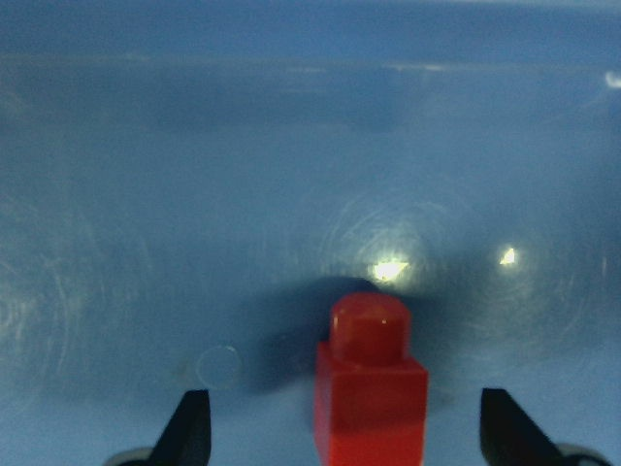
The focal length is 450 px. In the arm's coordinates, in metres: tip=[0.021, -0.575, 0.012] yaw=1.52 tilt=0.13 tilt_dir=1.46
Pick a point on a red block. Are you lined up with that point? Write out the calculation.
Red block: pixel (370, 385)
Where the gripper would land: (347, 396)
Error right in the image ≈ 0.004 m
Error up in the image ≈ 0.010 m
Image right, in the arm's axes = (cos(yaw), sin(yaw)) = (cos(1.52), sin(1.52)) = (0.051, 0.999)
Image up, in the arm's axes = (-sin(yaw), cos(yaw)) = (-0.999, 0.051)
Move = error right × image right + error up × image up = 0.004 × (0.051, 0.999) + 0.010 × (-0.999, 0.051) = (-0.010, 0.005) m
Goal = tip + move = (0.021, -0.575) + (-0.010, 0.005) = (0.011, -0.570) m
Distance to move = √((-0.010)² + 0.005²) = 0.011 m
Lined up (within 0.02 m)? 0.011 < 0.02, so yes
